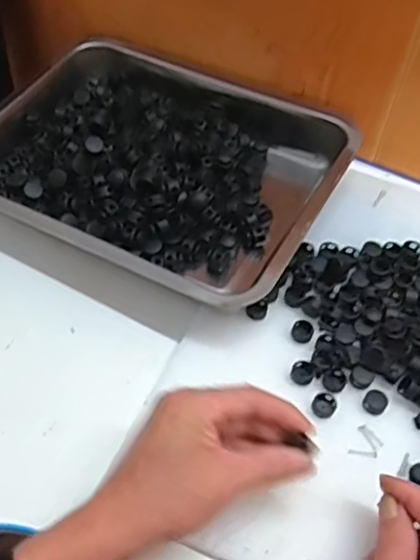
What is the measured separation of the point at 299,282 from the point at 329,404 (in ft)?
0.355

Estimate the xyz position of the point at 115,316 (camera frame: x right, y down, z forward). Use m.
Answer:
(-0.077, 0.030, 0.511)

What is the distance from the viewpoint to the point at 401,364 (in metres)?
0.470

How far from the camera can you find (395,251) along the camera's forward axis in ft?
1.778

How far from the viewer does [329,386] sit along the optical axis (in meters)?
0.467

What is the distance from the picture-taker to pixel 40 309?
513mm

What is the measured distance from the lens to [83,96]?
0.643 metres

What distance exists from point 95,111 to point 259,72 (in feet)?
0.538

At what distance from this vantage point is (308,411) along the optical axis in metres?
0.453

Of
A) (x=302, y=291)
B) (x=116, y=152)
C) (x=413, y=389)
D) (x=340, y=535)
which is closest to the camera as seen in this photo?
(x=340, y=535)

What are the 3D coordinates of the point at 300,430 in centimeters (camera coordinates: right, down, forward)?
(5.6, 9.3, 38.8)

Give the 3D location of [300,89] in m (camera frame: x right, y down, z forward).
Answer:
(0.085, -0.180, 0.613)

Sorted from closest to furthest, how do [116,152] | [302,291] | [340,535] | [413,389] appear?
1. [340,535]
2. [413,389]
3. [302,291]
4. [116,152]

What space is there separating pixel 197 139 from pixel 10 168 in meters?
0.174

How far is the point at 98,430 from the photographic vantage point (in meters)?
0.451

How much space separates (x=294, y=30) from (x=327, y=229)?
187mm

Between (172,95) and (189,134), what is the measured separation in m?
0.086

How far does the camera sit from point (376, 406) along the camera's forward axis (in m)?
0.458

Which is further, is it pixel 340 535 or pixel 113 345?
pixel 113 345

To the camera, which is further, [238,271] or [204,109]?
[204,109]

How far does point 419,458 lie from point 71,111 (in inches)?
17.31

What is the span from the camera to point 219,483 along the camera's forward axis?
14.07 inches

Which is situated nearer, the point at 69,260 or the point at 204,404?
the point at 204,404
